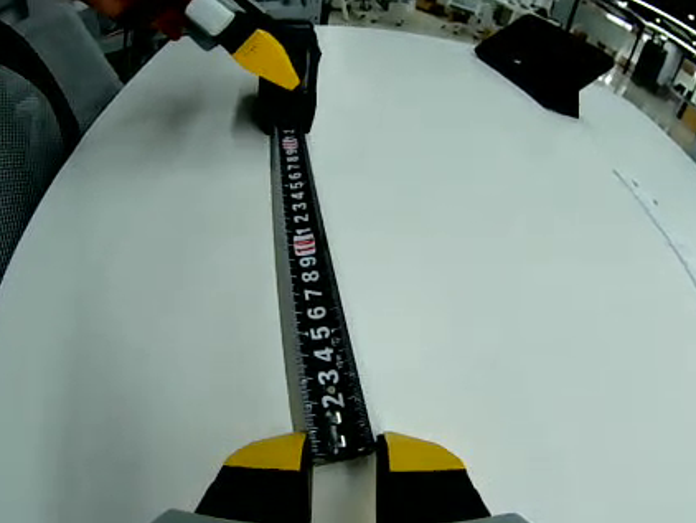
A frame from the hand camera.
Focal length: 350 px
Going straight from point (144, 363) to the blade at (314, 322) covers 8.1 centimetres.
Looking through the camera, point (147, 218) is about 18.7 centimetres away.
Between point (536, 197) and the blade at (314, 322), the object deeper in the scene is point (536, 197).
